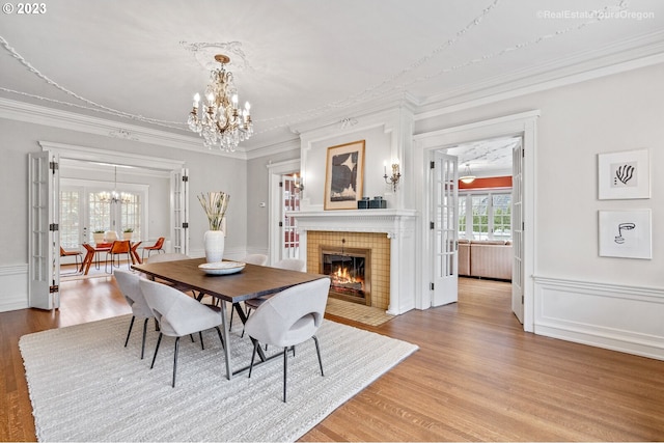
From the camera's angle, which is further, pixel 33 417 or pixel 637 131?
pixel 637 131

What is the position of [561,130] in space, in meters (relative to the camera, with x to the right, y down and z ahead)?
(2.30, -0.91, 3.14)

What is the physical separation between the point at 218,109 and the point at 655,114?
3881mm

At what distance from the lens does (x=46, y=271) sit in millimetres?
4160

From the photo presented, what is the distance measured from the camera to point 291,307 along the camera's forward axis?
2.02 meters

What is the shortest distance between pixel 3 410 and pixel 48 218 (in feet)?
10.0

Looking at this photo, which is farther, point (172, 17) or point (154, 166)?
point (154, 166)

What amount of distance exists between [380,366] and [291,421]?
0.92 m

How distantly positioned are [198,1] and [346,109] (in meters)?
2.36

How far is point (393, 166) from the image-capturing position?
154 inches

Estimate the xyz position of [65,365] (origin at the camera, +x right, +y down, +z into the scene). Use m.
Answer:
(-2.13, 1.15, 2.51)

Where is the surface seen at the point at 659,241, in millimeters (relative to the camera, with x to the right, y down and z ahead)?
(2825, 170, 2709)

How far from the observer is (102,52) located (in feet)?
9.34

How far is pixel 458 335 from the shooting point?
3242 mm

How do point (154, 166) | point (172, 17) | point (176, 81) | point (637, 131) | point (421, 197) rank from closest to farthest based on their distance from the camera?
1. point (172, 17)
2. point (637, 131)
3. point (176, 81)
4. point (421, 197)
5. point (154, 166)

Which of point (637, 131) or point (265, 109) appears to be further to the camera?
point (265, 109)

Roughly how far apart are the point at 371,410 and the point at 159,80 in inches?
148

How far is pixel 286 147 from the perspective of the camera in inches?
229

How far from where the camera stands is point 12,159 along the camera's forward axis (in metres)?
4.14

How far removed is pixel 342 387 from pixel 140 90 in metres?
3.88

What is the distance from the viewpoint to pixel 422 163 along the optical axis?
13.5 ft

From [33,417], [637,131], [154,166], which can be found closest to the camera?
[33,417]

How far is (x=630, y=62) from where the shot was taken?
2.81m
